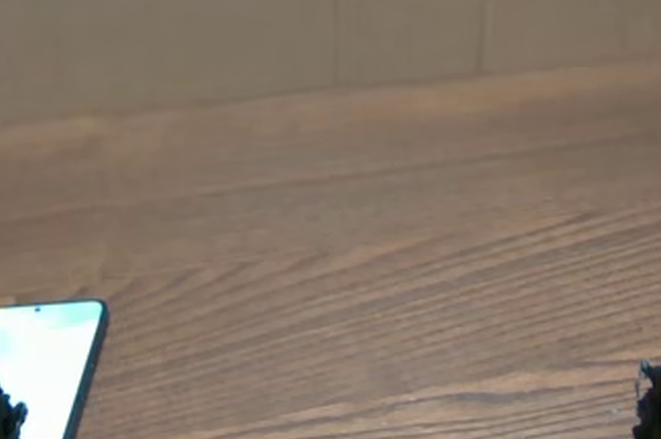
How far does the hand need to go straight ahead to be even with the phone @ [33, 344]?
Around 19.4 cm.
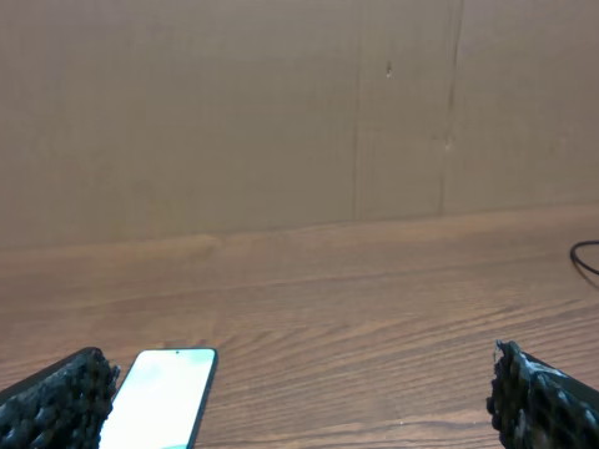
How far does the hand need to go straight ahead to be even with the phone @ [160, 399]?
Around 16.0 cm.
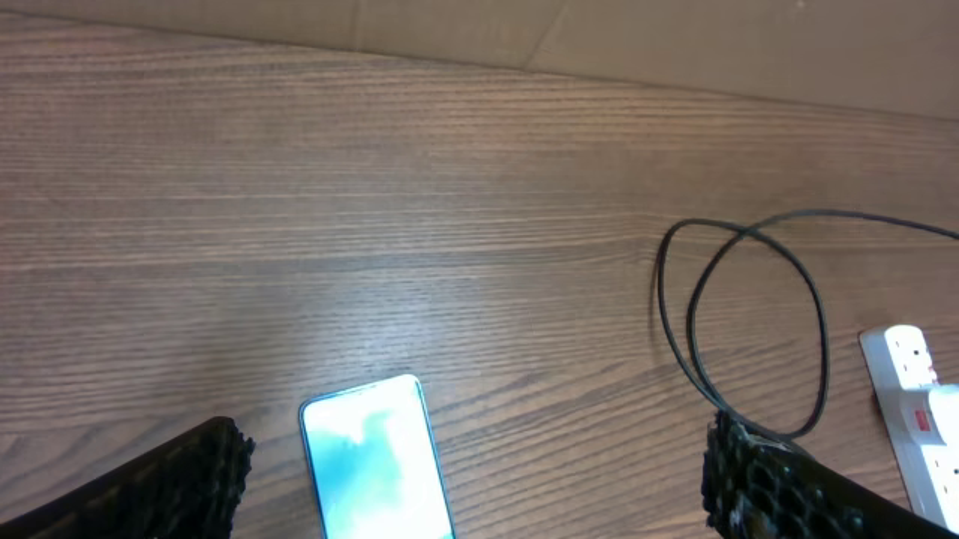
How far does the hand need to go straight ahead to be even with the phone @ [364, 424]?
Around 15.8 cm.
